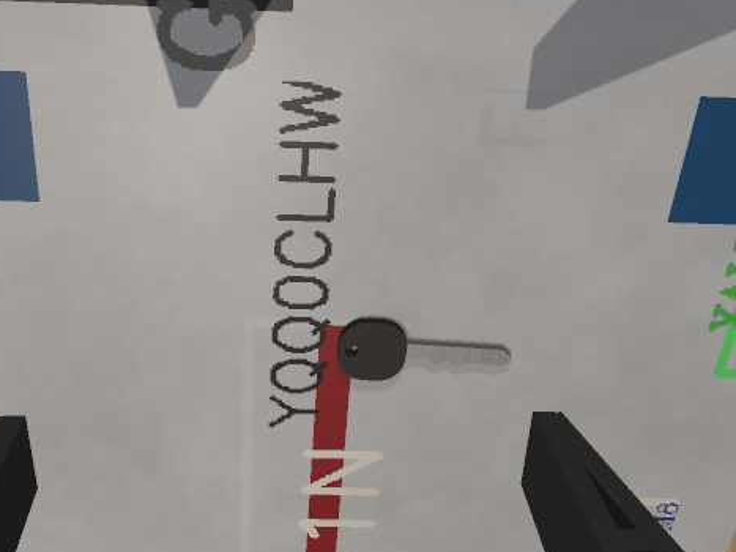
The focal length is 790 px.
> lateral delta fingertips to the key
a: right 3.4 centimetres
b: left 3.4 centimetres
a: right 3.4 centimetres
> How far does the hand have to reach forward to get level with point (x=535, y=371)?
a: 45.3 centimetres
b: 5.3 centimetres
c: 22.1 centimetres
d: 10.8 centimetres
d: 10.8 centimetres
> If the gripper moves 5.6 centimetres in the direction it points, is it still short of the key, or not?
a: No
b: Yes
b: Yes
